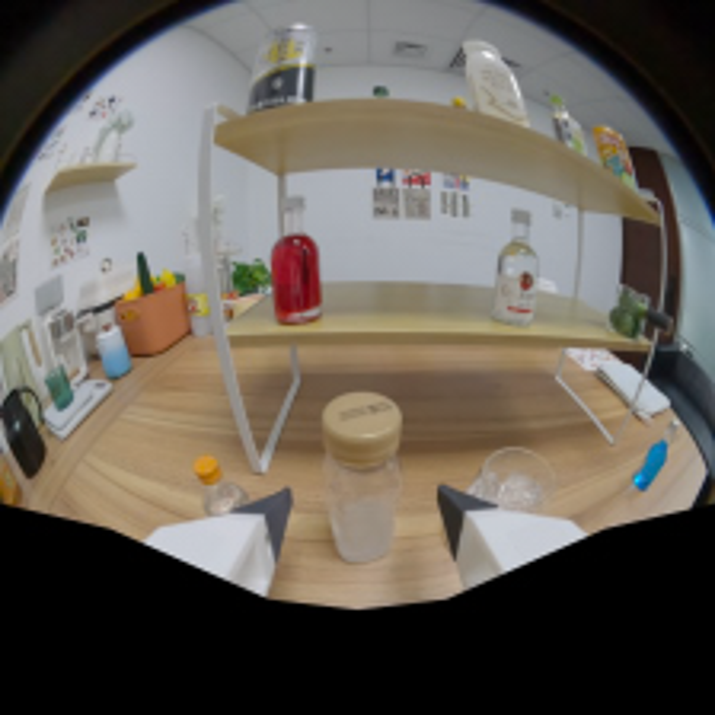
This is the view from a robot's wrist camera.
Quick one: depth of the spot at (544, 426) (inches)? approx. 12.6 inches
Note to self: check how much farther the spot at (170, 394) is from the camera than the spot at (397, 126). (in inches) approx. 10.0 inches
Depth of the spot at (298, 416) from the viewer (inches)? approx. 14.4 inches
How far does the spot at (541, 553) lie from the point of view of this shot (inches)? approx. 2.0 inches
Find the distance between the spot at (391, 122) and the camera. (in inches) approx. 5.8 inches
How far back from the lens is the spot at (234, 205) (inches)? approx. 61.3 inches
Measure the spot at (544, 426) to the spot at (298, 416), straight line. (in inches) approx. 13.6 inches
